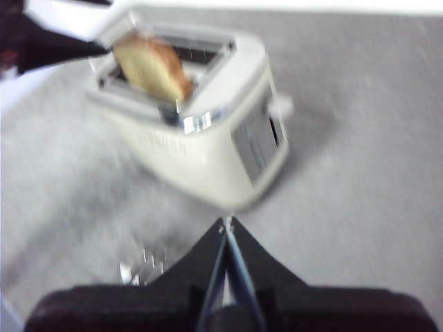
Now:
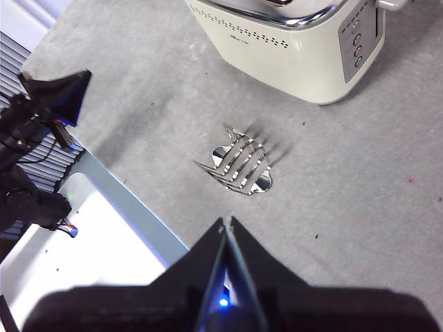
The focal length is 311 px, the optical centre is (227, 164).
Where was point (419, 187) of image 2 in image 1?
hidden
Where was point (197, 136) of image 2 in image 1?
[107, 246]
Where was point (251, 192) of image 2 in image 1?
hidden
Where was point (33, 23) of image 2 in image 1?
out of view
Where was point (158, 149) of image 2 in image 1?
[60, 262]
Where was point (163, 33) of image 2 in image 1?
[87, 141]
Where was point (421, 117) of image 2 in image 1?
[329, 219]
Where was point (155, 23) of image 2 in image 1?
[81, 132]
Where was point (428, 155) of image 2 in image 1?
[341, 259]
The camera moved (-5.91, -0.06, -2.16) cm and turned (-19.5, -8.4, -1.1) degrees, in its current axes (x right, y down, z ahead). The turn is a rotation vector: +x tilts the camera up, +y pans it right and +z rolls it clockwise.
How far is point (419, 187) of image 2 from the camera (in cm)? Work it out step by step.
Same point in image 1: hidden, so can't triangulate
Depth by eye ≈ 37.7 cm
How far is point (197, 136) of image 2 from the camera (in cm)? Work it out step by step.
Same point in image 1: (107, 246)
Lens distortion: small
With the camera's turn undone = (107, 246) rotated by (19.5, 8.4, 1.1) degrees = (159, 135)
Parallax in x = 159 − 197 = -38 px
Pixels from centre = 159 − 227 = -68 px
Depth = (focal length × move right − pixels from centre × move ahead) ÷ parallax = (311 × (-5.91) − (-68) × (-2.16)) ÷ (-38) = (-1838.01 − 146.88) ÷ (-38) = -1984.89 ÷ (-38) = 52.2 cm
